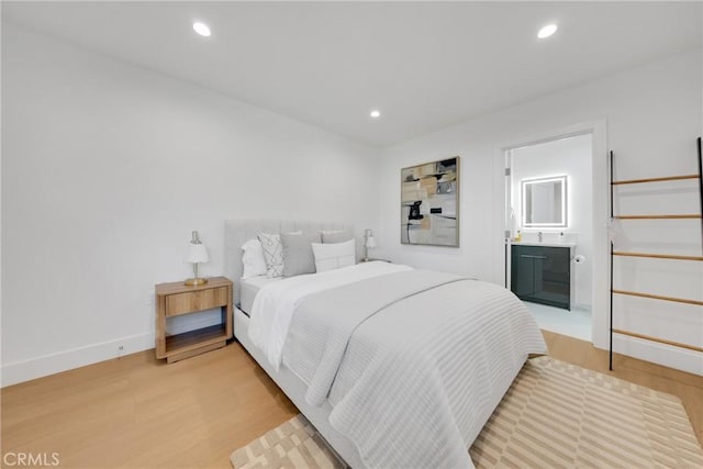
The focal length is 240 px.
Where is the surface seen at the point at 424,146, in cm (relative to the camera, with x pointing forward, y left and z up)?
(367, -110, 132)

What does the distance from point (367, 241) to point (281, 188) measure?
1.48 m

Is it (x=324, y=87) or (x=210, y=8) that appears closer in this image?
(x=210, y=8)

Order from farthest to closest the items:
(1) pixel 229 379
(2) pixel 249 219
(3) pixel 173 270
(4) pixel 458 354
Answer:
(2) pixel 249 219 > (3) pixel 173 270 > (1) pixel 229 379 > (4) pixel 458 354

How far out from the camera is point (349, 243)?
9.86 feet

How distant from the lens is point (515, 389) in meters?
1.71

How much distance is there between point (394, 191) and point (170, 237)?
123 inches

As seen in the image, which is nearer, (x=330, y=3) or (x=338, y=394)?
(x=338, y=394)

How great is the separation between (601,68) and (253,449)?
3.80 metres

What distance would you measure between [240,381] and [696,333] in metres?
3.56

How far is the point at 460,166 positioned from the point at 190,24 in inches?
121

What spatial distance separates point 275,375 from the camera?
166cm

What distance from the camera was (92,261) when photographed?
1.99m

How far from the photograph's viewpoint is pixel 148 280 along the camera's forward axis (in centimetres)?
221

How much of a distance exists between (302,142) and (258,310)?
2.30 m

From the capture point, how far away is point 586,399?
5.27 feet

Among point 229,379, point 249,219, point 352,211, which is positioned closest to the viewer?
point 229,379

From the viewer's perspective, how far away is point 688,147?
1935mm

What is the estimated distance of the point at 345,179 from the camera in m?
3.82

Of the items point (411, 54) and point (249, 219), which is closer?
point (411, 54)

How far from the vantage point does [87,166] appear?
1.95 meters

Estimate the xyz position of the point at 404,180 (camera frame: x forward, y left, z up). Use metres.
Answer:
(3.91, -0.85, 0.86)

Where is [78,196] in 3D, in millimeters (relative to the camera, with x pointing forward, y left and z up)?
(1928, 2154, 303)
